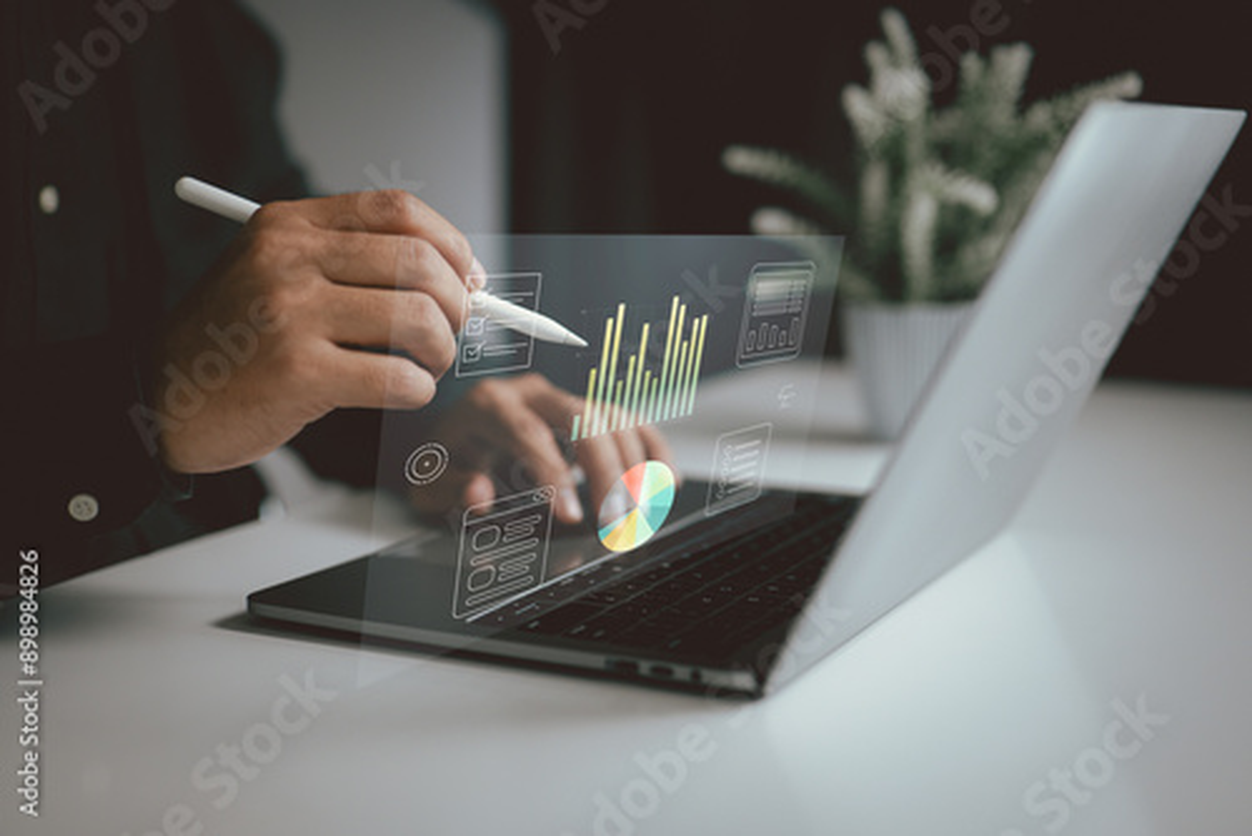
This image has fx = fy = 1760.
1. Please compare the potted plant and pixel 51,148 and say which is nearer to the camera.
pixel 51,148
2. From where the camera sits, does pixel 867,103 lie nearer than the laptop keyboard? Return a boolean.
false
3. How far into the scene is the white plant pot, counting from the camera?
106.9 cm
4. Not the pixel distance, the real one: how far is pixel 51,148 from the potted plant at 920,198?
51.1 cm
